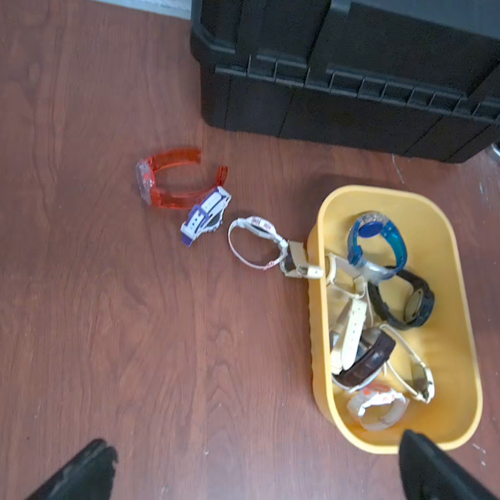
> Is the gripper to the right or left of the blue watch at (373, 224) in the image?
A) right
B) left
B
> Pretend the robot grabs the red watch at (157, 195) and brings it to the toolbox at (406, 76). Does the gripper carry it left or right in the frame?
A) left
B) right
B
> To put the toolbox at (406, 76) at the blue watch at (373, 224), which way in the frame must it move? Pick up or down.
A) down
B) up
A
